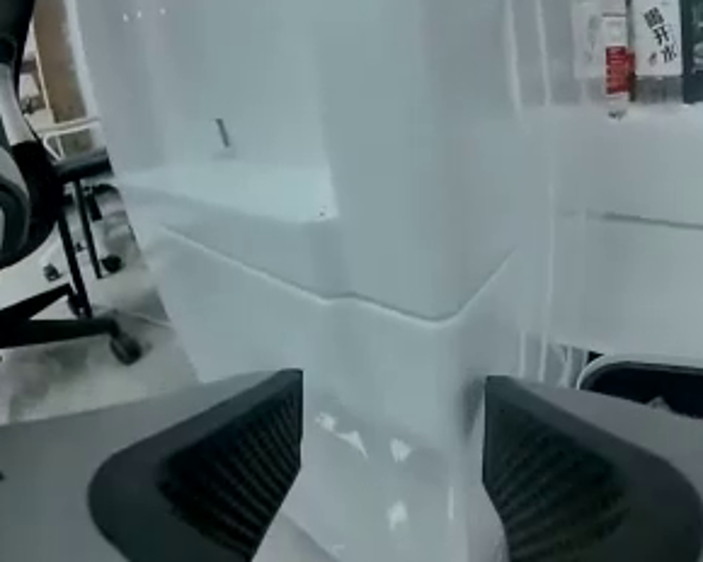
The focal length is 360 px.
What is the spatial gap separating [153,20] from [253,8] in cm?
11.0

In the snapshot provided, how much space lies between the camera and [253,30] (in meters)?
0.116

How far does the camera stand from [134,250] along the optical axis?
1.450 meters

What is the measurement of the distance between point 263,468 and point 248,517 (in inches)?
0.47

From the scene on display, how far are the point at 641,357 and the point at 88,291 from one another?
1.433 metres

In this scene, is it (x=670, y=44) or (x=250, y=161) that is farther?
(x=670, y=44)

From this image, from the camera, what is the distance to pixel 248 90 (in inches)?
5.26

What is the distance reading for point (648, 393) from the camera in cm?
27.7

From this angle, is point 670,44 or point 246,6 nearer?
point 246,6

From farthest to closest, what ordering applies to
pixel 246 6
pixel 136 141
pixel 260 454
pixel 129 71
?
1. pixel 136 141
2. pixel 129 71
3. pixel 246 6
4. pixel 260 454

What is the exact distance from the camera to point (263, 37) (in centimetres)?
11.7

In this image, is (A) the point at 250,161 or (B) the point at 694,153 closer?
(A) the point at 250,161

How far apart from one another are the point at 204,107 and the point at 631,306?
18.37 inches

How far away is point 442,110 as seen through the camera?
0.221 feet

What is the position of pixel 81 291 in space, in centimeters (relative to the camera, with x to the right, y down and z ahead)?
(-76.9, 5.7, 94.9)

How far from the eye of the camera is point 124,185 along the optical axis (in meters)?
0.256

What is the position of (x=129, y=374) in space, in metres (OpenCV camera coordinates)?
(-0.464, 0.207, 0.730)

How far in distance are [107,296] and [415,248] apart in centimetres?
127.5

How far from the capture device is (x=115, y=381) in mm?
715

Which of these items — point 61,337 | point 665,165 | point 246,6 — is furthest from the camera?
point 61,337

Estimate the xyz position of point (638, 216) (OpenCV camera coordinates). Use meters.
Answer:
(0.306, -0.058, 0.319)

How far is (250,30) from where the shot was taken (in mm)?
116

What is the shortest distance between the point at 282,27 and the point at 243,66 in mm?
24
